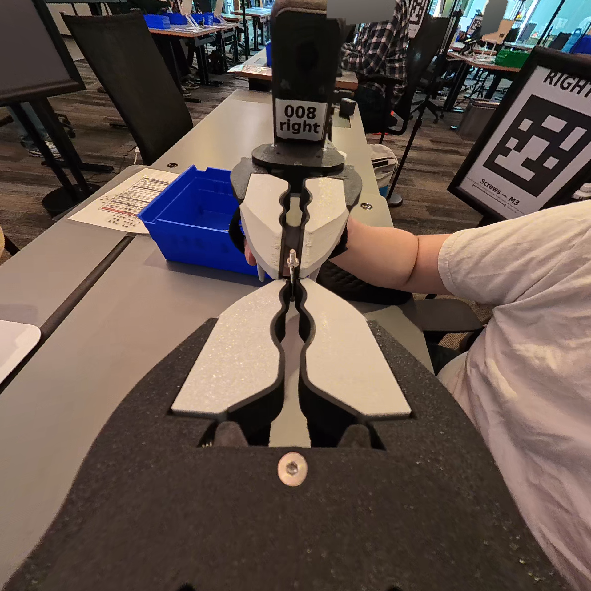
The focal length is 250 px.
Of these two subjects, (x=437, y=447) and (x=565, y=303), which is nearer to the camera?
(x=437, y=447)

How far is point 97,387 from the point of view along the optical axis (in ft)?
1.07

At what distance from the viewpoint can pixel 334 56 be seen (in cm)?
15.7

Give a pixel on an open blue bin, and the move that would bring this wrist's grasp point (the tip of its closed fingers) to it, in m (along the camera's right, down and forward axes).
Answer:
(198, 249), offset (-0.173, -0.075, 0.301)

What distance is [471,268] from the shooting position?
0.34m

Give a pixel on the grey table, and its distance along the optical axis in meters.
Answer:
(128, 319), 0.394 meters

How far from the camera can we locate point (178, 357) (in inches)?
3.08

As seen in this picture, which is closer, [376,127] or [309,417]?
[309,417]

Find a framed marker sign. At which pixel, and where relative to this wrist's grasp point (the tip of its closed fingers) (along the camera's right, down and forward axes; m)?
[527, 144], offset (0.518, -0.329, 0.408)

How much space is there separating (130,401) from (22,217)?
2.44m

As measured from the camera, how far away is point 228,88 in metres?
4.19

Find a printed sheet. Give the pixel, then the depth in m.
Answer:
[128,201], 0.607 m

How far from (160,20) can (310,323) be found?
4535 millimetres

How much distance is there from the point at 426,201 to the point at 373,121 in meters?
0.81

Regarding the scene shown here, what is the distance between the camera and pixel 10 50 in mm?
567

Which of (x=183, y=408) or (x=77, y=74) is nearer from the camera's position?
(x=183, y=408)

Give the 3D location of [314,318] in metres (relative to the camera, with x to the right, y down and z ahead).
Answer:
(0.007, 0.009, 0.097)

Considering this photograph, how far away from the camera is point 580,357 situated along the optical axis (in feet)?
0.81

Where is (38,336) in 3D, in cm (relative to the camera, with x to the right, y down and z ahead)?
(-37.4, 5.9, 36.1)

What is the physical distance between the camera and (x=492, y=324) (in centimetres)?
35.2

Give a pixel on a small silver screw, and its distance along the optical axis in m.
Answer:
(292, 261), 0.119 m

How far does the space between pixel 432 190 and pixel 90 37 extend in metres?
2.46
